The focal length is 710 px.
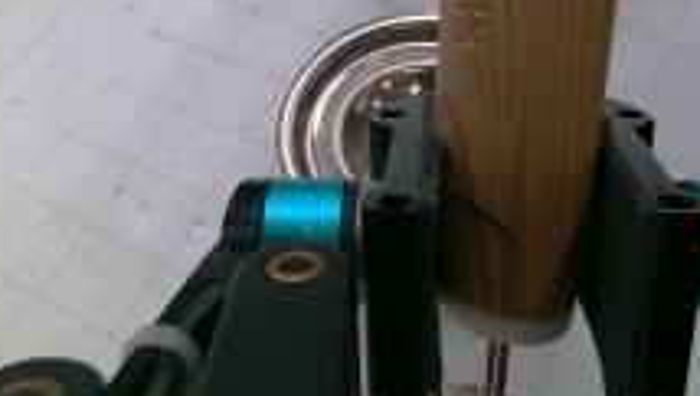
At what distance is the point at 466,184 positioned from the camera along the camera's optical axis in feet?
0.282

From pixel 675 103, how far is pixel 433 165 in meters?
0.128

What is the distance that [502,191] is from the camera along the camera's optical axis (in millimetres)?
84

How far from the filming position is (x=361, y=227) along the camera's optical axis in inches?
3.04

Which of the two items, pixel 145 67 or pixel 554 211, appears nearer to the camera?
pixel 554 211

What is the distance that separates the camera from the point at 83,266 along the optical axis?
0.187m

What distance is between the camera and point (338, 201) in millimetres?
81

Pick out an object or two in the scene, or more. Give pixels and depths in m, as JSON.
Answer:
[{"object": "handle", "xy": [528, 37], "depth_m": 0.076}, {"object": "small bowl", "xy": [348, 99], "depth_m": 0.187}]

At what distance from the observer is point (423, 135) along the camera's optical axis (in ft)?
0.288

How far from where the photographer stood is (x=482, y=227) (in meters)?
0.087

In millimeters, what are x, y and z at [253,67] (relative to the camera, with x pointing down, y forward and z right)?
(-38, 208, -27)

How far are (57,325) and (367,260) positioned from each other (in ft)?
0.425

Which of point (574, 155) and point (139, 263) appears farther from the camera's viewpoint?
point (139, 263)

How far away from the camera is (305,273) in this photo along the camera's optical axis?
2.79 inches

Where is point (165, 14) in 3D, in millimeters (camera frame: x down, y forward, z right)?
(-57, 222, -56)

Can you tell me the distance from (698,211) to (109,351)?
0.144 meters

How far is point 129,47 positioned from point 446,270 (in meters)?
0.158
